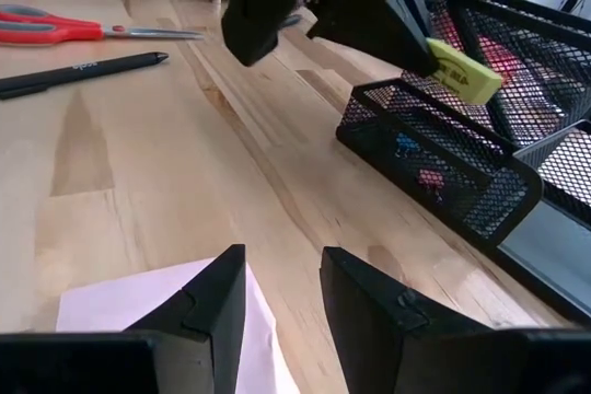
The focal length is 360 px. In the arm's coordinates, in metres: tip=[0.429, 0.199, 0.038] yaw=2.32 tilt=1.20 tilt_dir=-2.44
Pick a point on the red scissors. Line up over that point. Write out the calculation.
Red scissors: at (22, 25)
Where the gripper would land: (266, 334)
Gap right in the picture ≈ -0.204 m
Gap up in the picture ≈ 0.247 m
Picture right, in the arm's axes = (cos(yaw), sin(yaw)) = (cos(2.32), sin(2.32)) = (-0.681, 0.732)
Picture up, in the arm's axes = (-sin(yaw), cos(yaw)) = (-0.732, -0.681)
Move = gap right * picture right + gap up * picture up = -0.204 * (-0.681, 0.732) + 0.247 * (-0.732, -0.681) = (-0.042, -0.318) m
Goal = tip + move = (0.429, 0.199) + (-0.042, -0.318) = (0.387, -0.119) m
Length of the move = sqrt((-0.042)^2 + (-0.318)^2) = 0.321 m
Lined up before moving (within 0.02 m)? 0.321 >= 0.02, so no
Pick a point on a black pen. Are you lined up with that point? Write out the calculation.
Black pen: at (8, 88)
Where the gripper would land: (266, 334)
Gap right in the picture ≈ -0.169 m
Gap up in the picture ≈ 0.150 m
Picture right, in the arm's axes = (cos(yaw), sin(yaw)) = (cos(2.32), sin(2.32)) = (-0.681, 0.732)
Picture up, in the arm's axes = (-sin(yaw), cos(yaw)) = (-0.732, -0.681)
Move = gap right * picture right + gap up * picture up = -0.169 * (-0.681, 0.732) + 0.150 * (-0.732, -0.681) = (0.005, -0.226) m
Goal = tip + move = (0.429, 0.199) + (0.005, -0.226) = (0.434, -0.027) m
Length of the move = sqrt(0.005^2 + (-0.226)^2) = 0.226 m
Lined up (within 0.02 m)? 0.226 >= 0.02, so no
